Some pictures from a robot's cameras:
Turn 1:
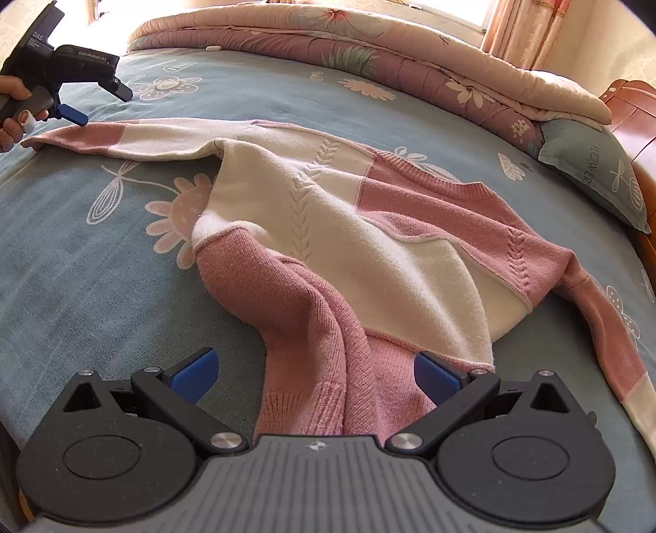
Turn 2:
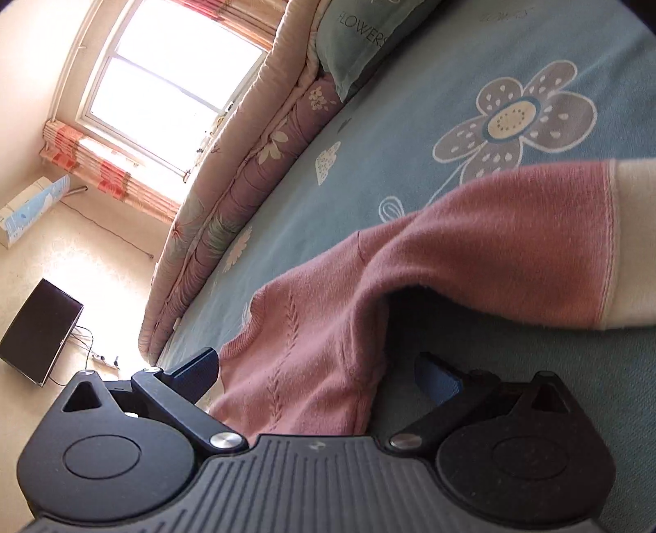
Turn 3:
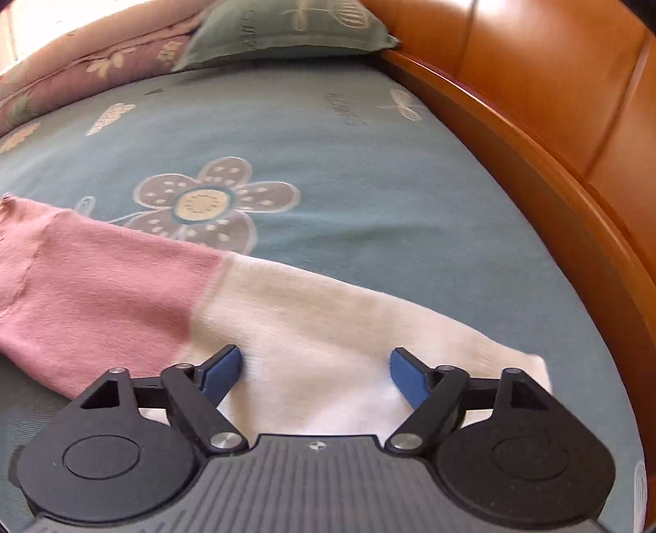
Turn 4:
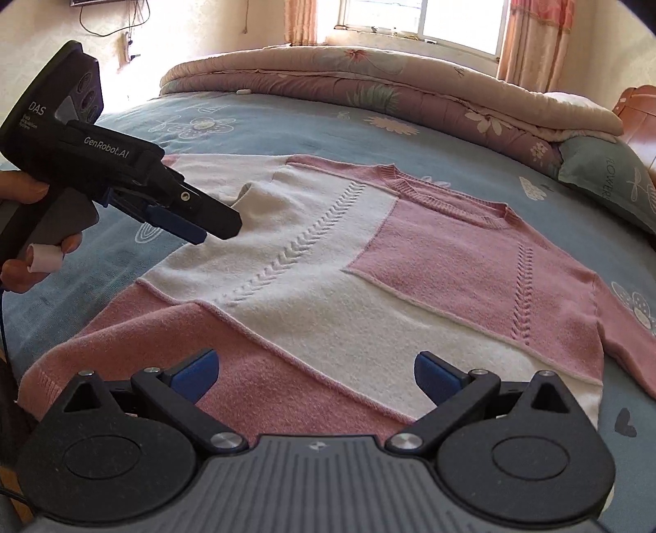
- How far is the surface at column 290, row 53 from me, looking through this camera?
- 0.863 m.
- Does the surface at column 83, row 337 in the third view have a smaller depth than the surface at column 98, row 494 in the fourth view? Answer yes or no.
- No.
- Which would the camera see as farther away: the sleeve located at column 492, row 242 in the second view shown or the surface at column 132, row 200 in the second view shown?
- The surface at column 132, row 200 in the second view shown.
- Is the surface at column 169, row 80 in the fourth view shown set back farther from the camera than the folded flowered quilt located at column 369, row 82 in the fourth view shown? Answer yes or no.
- Yes.
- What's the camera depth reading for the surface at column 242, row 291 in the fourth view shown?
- 0.245 m.
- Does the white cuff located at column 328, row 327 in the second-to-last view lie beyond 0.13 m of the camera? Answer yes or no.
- Yes.
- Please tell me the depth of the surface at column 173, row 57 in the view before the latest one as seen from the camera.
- 0.513 m.
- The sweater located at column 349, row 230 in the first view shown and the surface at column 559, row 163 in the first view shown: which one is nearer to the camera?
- The sweater located at column 349, row 230 in the first view shown.
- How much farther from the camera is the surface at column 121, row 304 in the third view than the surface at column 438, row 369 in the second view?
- 0.058 m.
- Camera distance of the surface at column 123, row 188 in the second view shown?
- 2.324 m.
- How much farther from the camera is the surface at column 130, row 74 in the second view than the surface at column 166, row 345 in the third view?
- 1.676 m.
